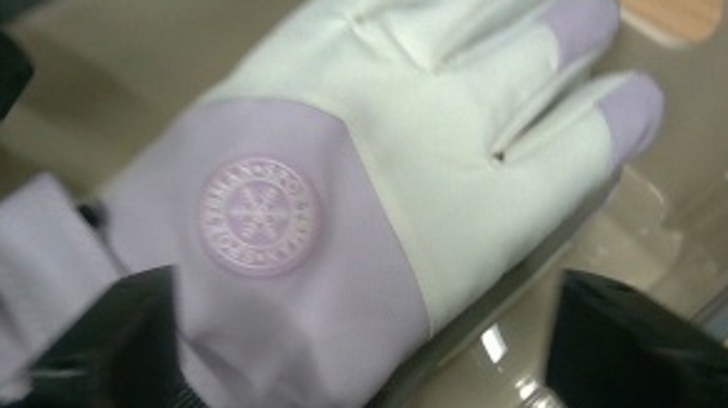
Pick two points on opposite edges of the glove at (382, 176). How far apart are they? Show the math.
Actual size ≈ 9.2 cm
Opposite edges: (261, 45), (487, 290)
Size in the image = √((487 - 261)² + (290 - 45)²) = 333 px
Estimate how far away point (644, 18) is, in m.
0.17
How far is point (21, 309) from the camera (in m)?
0.13
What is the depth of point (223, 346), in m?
0.13
